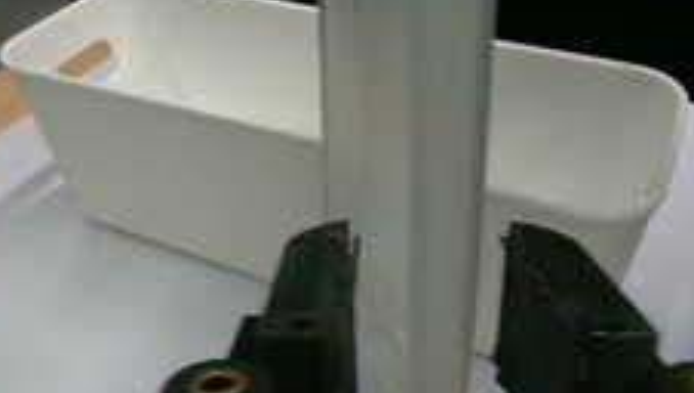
Prompt: what depth is the spot at pixel [674, 265] at
Response: 31.6cm.

Prompt: At what distance from the camera does the spot at pixel [219, 299] appear?
Response: 30.7cm.

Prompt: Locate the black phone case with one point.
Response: I can't spot any black phone case.

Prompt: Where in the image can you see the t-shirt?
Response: I don't see the t-shirt anywhere in the frame.

Prompt: Find the white bin and give the pixel.
Response: [234, 185]

